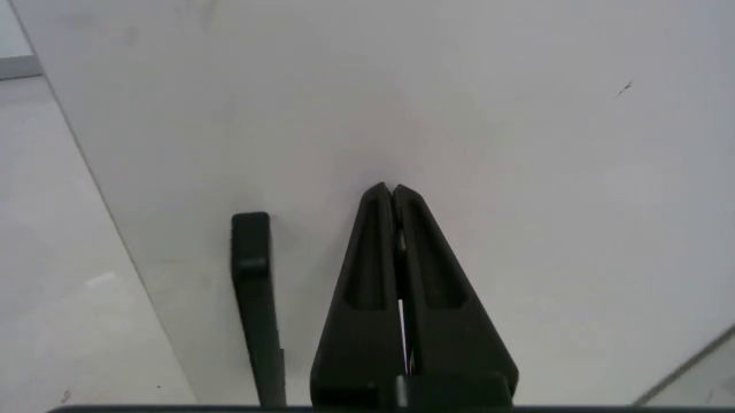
How much deeper does the spot at (145, 378) sit in the image than the spot at (371, 202)?
0.600 meters
camera to the spot at (116, 376) distance pls
0.711 meters
At what distance from the camera does the spot at (82, 389) appear?
0.682 meters
Say the depth of the spot at (123, 374).
0.717 meters
If I drew a straight line from the spot at (82, 389) to the spot at (371, 202), how long would it be?
0.833 meters
